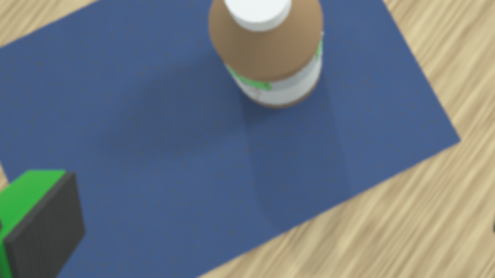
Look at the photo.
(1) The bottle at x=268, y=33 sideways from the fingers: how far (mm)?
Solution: Left 11 mm
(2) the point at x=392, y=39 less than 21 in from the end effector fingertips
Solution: Yep
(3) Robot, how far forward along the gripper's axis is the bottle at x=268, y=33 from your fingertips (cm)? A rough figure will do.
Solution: 13 cm
